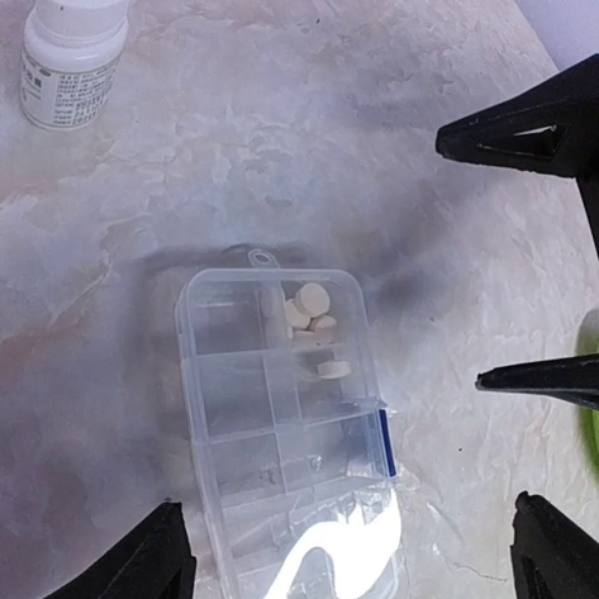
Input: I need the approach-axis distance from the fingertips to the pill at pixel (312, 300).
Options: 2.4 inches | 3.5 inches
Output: 3.5 inches
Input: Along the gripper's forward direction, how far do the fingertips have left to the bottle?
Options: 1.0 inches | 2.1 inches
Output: 2.1 inches
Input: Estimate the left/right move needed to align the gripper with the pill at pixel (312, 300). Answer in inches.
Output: 0.5 inches to the left
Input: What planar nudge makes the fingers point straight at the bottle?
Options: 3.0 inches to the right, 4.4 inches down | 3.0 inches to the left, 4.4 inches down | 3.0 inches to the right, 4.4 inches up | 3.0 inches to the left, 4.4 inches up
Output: 3.0 inches to the left, 4.4 inches up
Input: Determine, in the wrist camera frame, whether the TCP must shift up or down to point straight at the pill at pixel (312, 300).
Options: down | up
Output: up
